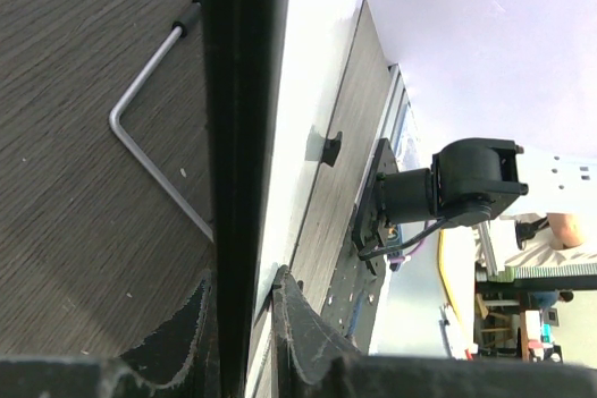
Please say whether the bent metal stand leg at (183,25) lies to the right of the robot's hand.
1) Yes 2) No
2) No
How far must the jaws travel forward to reach the level of the bent metal stand leg at (183,25)?
1) 6.3 cm 2) 11.0 cm 3) 3.6 cm 4) 19.1 cm
4) 19.1 cm
